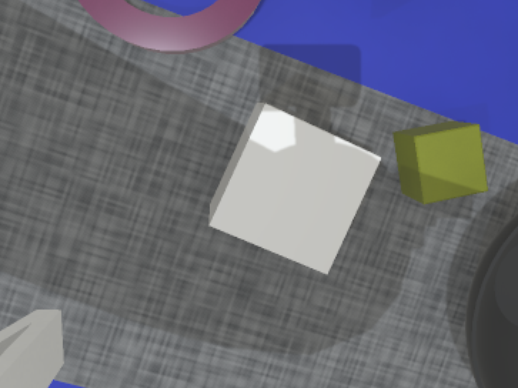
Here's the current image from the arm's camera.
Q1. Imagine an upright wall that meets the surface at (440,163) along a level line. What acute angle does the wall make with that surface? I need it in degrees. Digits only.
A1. 90

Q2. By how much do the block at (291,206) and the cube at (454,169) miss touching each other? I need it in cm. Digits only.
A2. 2.5

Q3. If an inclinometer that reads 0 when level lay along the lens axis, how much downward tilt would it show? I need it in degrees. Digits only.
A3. 79

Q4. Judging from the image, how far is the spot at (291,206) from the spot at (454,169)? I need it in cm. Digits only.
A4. 9.8

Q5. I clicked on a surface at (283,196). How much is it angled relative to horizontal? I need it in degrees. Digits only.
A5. 0

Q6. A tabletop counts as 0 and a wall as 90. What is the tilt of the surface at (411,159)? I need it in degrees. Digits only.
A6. 89

